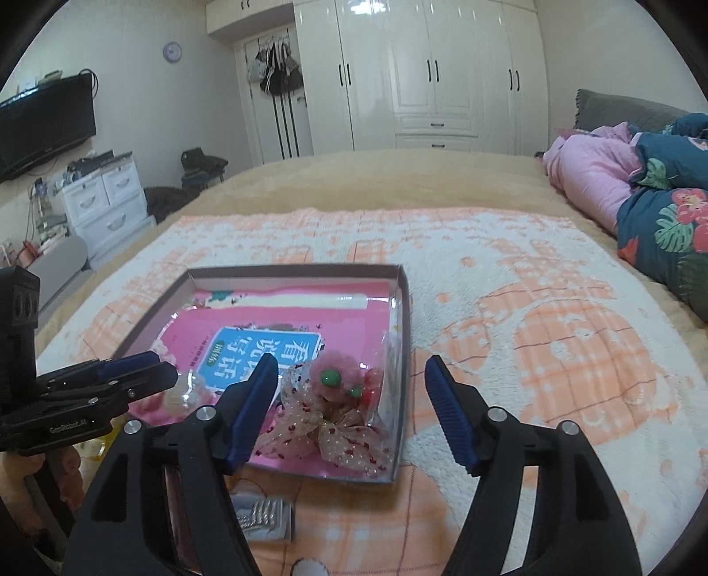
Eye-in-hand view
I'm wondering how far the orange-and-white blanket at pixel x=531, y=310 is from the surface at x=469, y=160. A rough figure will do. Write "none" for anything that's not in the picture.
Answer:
1.1 meters
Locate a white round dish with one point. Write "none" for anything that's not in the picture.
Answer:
none
